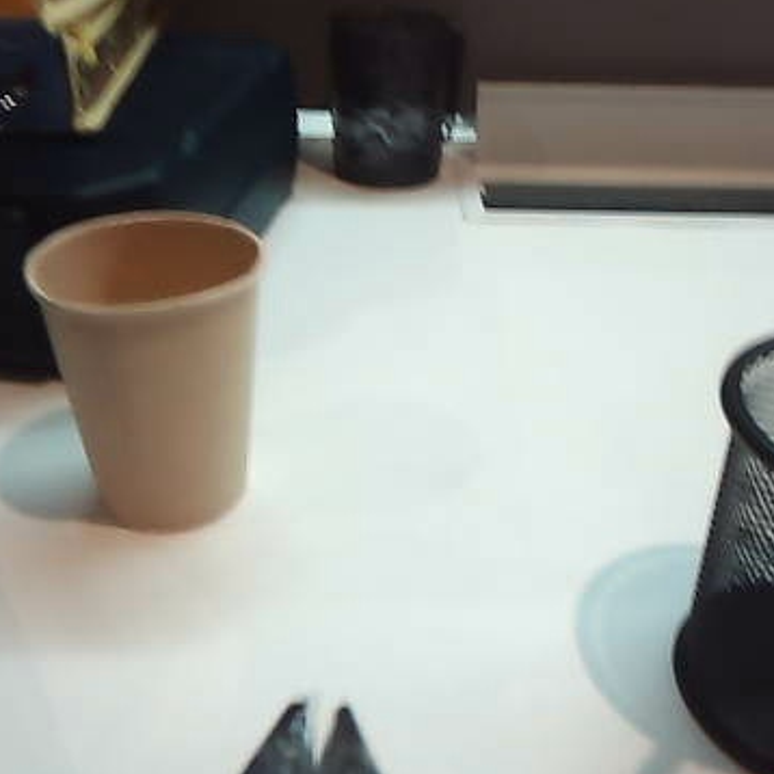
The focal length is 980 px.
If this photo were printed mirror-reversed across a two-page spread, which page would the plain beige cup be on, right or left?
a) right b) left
a) right
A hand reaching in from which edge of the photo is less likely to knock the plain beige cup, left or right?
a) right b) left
a) right
